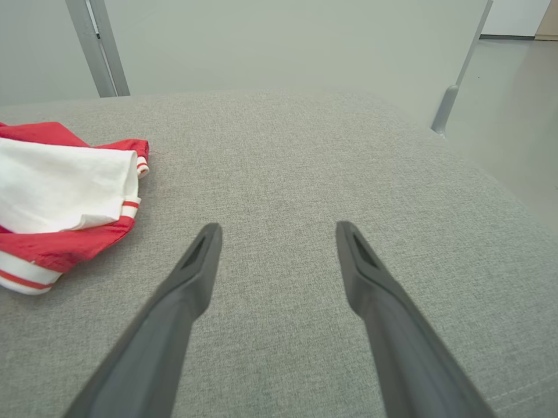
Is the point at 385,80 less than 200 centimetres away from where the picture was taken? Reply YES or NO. YES
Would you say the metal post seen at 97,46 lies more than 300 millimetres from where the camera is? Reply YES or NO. YES
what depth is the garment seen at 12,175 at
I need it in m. 0.173 metres
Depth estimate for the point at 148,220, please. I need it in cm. 21.8 centimetres
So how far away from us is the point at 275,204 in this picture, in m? 0.242 metres
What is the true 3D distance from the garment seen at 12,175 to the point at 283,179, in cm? 20.1 centimetres
